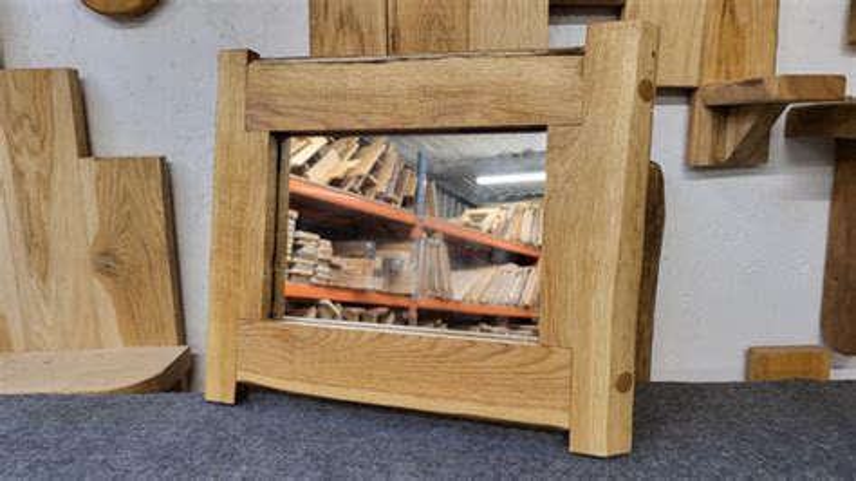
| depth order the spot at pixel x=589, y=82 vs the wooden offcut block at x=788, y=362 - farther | the wooden offcut block at x=788, y=362 |
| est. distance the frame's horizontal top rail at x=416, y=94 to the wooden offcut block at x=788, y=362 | 74.0 centimeters |
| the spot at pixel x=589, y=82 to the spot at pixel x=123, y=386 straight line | 78.1 centimeters |
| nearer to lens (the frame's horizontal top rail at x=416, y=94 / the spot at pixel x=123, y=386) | the frame's horizontal top rail at x=416, y=94 |
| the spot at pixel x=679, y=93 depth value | 104.2 centimeters |
